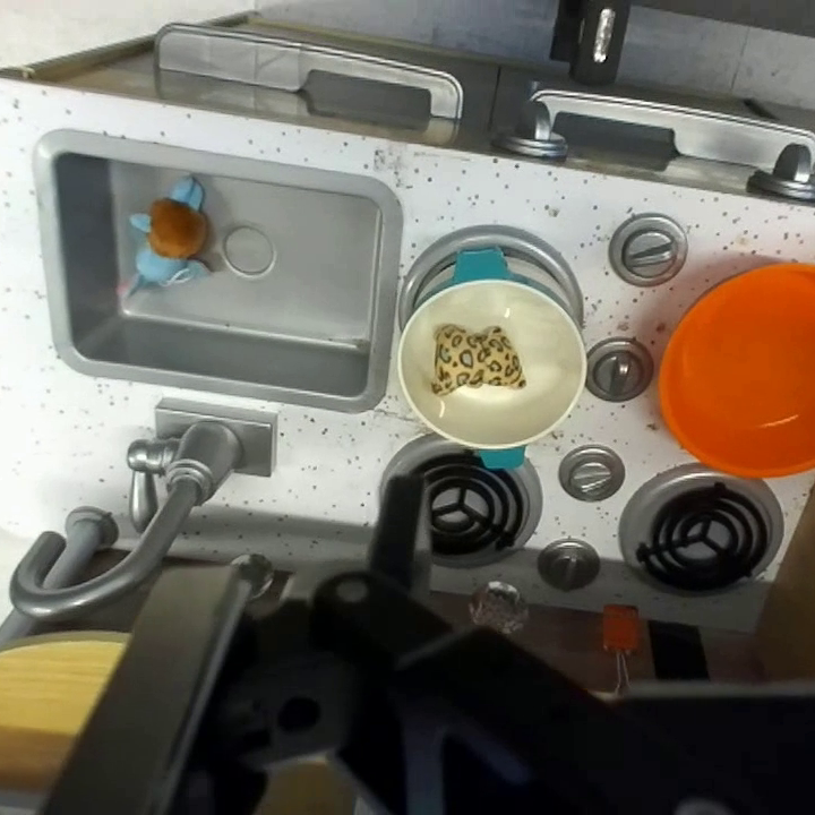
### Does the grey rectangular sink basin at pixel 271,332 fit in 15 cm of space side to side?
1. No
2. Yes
1

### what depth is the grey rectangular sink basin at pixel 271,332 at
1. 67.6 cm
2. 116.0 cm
1

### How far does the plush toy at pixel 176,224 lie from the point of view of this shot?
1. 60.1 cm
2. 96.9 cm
1

